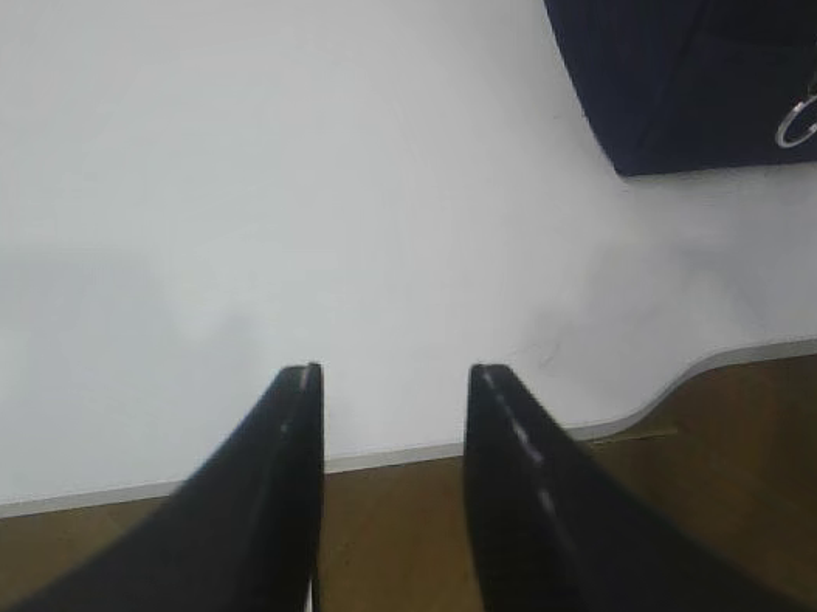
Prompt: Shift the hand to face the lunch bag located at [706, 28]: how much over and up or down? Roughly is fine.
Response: 123 millimeters to the right, 35 millimeters up

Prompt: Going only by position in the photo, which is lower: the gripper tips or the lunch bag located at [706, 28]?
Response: the gripper tips

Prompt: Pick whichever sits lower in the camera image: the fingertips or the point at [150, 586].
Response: the point at [150, 586]

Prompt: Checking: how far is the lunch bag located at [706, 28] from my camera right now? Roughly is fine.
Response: 298 millimeters

